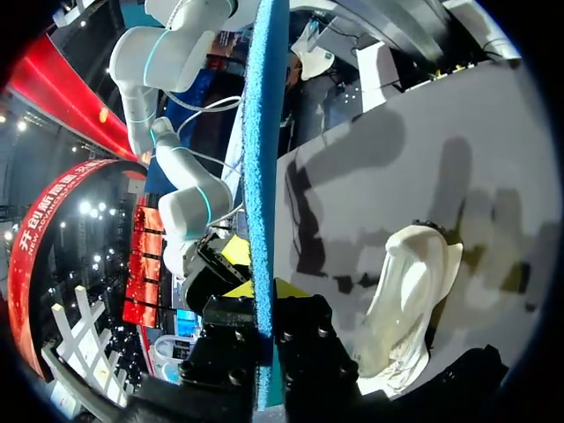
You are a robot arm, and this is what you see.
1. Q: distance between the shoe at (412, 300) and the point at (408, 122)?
Somewhere around 0.291 metres.
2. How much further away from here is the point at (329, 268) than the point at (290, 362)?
0.365 metres, approximately.
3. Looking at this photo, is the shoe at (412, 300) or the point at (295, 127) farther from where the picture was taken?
My answer is the point at (295, 127).
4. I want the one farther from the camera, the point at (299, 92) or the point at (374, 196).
The point at (299, 92) is farther.
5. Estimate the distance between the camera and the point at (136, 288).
Its depth is about 4.448 metres.
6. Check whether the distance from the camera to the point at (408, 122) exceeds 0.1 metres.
Yep
